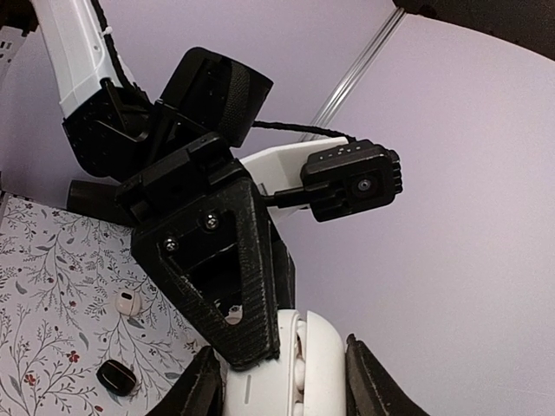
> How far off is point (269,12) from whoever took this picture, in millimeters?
597
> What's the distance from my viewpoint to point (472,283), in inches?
19.9
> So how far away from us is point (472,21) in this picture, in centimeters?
207.9
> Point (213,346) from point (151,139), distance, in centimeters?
16.8
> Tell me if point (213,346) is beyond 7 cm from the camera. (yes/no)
yes
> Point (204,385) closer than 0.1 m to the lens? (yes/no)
yes
